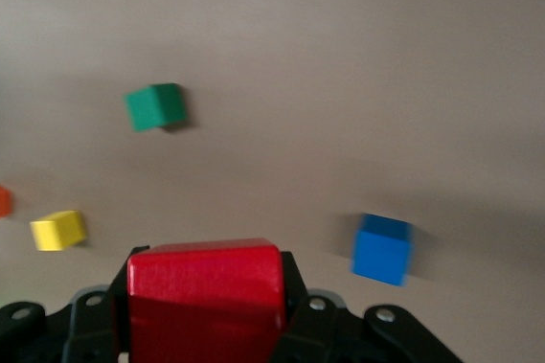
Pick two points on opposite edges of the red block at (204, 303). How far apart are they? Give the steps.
Real size ≈ 4.9 cm
Opposite edges: (129, 306), (283, 300)
Size in the image = √((283 − 129)² + (306 − 300)²) = 154 px
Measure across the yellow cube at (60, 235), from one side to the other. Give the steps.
Real size ≈ 5.6 cm
Opposite edges: (53, 214), (64, 248)
Size in the image = √((64 − 53)² + (248 − 214)²) = 36 px
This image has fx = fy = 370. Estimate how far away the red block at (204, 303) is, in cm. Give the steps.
Depth = focal length × real size / size in the image = 370 × 4.9 / 154 = 11.8 cm
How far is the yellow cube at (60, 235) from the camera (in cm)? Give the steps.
Depth = focal length × real size / size in the image = 370 × 5.6 / 36 = 57.6 cm
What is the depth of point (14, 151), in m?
0.654
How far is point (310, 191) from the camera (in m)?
0.431
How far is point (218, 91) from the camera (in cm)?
45.9
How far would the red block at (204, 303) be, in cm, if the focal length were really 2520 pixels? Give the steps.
Depth = focal length × real size / size in the image = 2520 × 4.9 / 154 = 80.2 cm
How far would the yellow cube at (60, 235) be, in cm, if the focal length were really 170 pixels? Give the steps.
Depth = focal length × real size / size in the image = 170 × 5.6 / 36 = 26.4 cm
